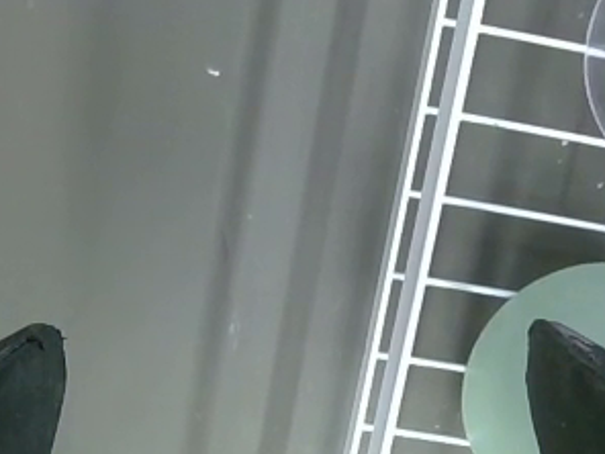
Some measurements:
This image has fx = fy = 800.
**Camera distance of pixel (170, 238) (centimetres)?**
Approx. 29.4cm.

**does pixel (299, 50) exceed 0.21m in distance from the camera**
Yes.

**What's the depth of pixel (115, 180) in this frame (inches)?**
Approx. 11.4in.

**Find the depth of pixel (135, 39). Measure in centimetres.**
Approx. 28.2cm.

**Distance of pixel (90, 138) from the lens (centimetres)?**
Approx. 28.7cm.

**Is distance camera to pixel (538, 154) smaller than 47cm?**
Yes.

